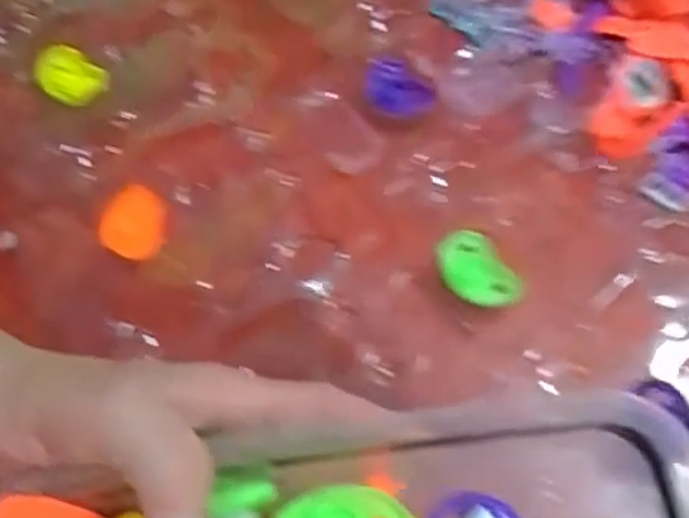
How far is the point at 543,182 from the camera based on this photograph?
0.407 meters

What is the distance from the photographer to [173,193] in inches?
16.64

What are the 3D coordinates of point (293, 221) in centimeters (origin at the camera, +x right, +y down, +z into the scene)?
(-2.9, -2.1, 41.3)

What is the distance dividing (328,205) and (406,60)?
118mm

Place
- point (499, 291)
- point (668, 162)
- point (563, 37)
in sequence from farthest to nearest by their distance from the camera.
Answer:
point (563, 37), point (668, 162), point (499, 291)

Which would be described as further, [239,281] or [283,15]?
[283,15]

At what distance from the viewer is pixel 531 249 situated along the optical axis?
0.393 meters

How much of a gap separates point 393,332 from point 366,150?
11.4 cm

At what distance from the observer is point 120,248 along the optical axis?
0.397m

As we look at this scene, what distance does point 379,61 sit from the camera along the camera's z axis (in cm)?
46.2

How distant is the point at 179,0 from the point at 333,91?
0.440ft

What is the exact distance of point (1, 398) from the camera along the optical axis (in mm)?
238

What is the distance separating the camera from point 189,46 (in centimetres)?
47.8

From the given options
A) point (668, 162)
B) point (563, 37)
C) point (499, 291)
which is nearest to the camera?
point (499, 291)

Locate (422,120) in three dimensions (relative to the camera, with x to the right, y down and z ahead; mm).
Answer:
(48, -85, 447)

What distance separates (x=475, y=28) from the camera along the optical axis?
0.491m

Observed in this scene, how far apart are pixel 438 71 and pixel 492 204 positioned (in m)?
0.109

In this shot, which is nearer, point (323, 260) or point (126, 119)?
point (323, 260)

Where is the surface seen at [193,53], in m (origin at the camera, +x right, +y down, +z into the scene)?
(-0.098, -0.134, 0.473)

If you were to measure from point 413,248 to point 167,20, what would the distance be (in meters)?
0.241

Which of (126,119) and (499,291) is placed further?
(126,119)

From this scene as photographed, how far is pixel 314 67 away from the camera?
0.468m

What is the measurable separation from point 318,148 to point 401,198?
60 mm
